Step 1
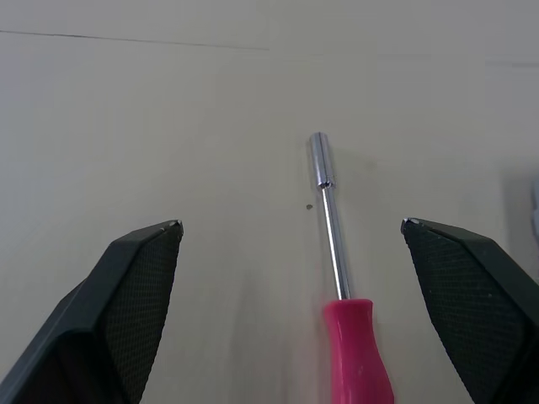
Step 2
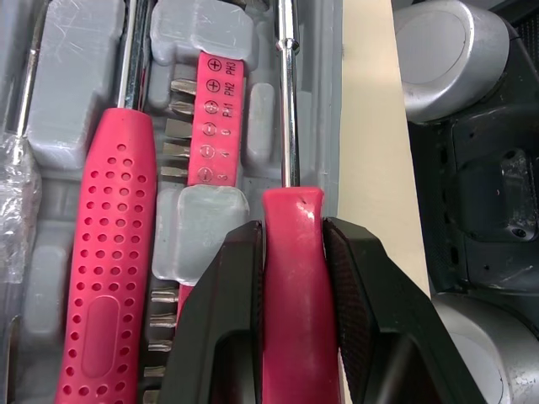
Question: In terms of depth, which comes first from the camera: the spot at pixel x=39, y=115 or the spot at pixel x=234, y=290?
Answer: spot at pixel x=234, y=290

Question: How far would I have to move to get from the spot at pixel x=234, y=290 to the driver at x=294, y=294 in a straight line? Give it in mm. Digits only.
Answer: 24

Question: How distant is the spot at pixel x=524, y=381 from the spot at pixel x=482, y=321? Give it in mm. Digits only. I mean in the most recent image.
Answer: 44

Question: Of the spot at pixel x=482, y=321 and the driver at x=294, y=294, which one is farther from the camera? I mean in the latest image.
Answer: spot at pixel x=482, y=321

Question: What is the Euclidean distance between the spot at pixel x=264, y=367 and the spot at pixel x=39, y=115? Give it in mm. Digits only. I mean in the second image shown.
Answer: 95

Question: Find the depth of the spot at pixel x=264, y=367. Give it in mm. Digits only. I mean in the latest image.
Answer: 80

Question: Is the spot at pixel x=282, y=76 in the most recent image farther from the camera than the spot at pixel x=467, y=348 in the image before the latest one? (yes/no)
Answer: yes

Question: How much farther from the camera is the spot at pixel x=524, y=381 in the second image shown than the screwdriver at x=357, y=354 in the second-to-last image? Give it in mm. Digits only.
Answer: 100

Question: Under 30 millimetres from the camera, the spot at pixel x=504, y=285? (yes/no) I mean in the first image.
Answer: no

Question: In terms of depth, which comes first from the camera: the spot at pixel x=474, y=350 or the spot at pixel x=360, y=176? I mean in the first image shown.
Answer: spot at pixel x=474, y=350

